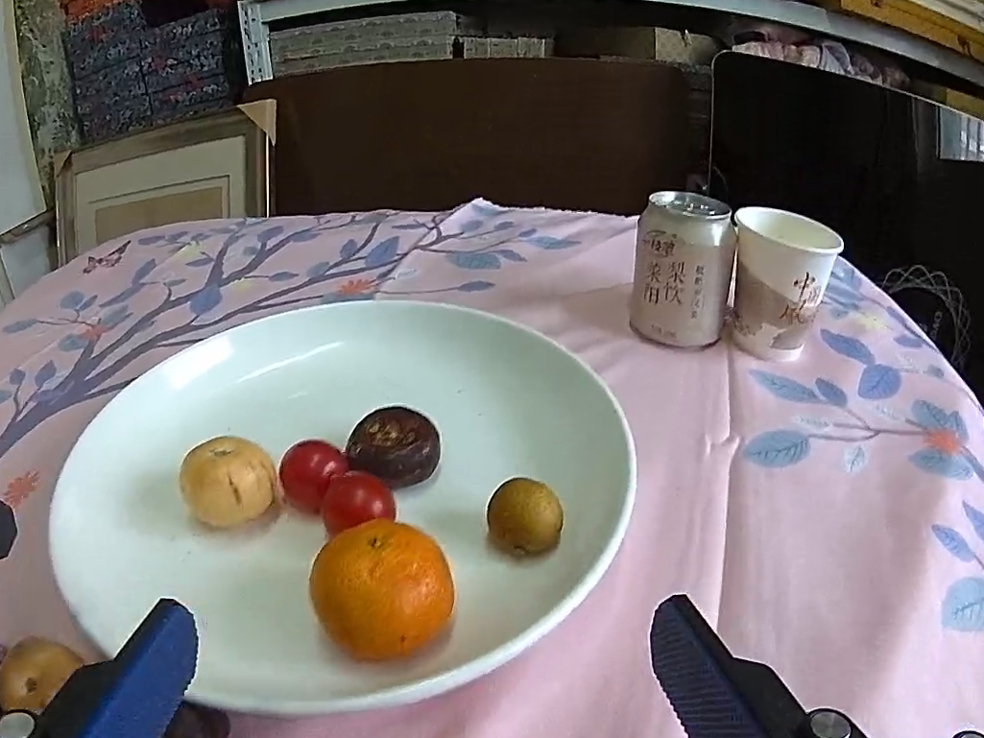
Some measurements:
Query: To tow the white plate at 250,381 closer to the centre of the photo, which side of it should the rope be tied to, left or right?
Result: right
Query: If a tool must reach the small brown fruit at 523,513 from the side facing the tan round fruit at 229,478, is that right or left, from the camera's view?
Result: left
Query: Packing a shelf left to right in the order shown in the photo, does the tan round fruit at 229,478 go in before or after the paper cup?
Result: before
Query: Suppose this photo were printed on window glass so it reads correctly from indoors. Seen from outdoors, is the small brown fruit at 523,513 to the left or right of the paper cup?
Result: right
